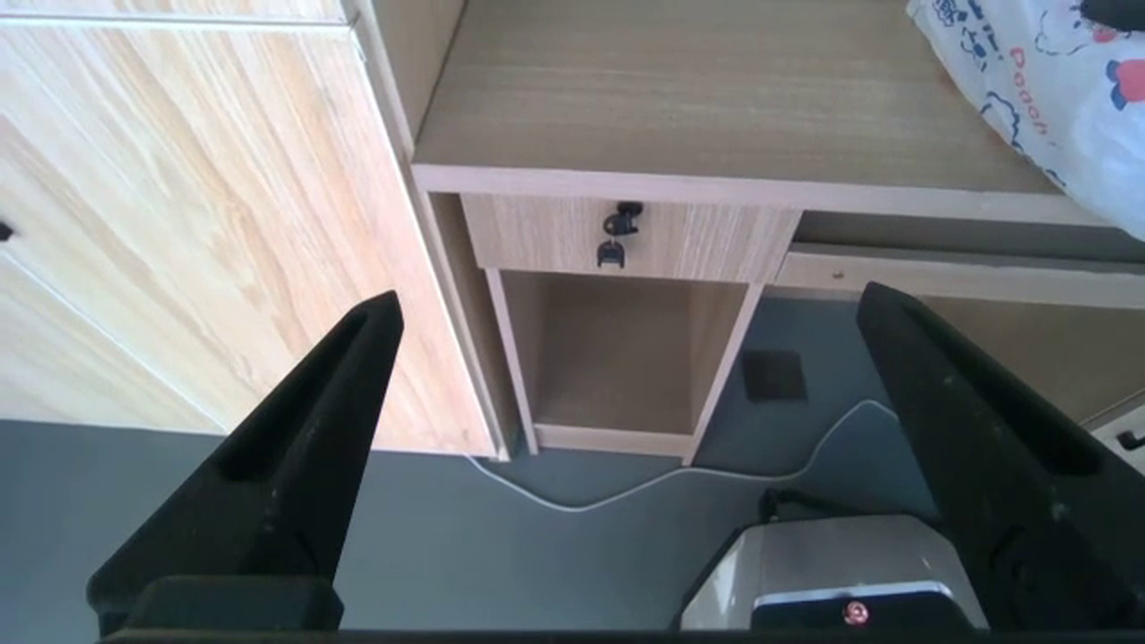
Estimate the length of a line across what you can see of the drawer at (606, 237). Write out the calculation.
Real size ≈ 29.4 cm
Opposite edges: (471, 232), (786, 245)
Size in the image = sqrt((786 - 471)^2 + (245 - 232)^2) = 315 px
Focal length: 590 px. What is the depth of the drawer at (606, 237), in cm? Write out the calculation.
Distance from the camera = focal length * real size / size in the image = 590 * 29.4 / 315 = 55.1 cm
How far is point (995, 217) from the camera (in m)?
0.475
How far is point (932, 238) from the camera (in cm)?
55.9
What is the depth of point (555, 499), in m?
1.057
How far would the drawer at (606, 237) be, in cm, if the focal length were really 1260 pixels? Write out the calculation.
Distance from the camera = focal length * real size / size in the image = 1260 * 29.4 / 315 = 117.6 cm
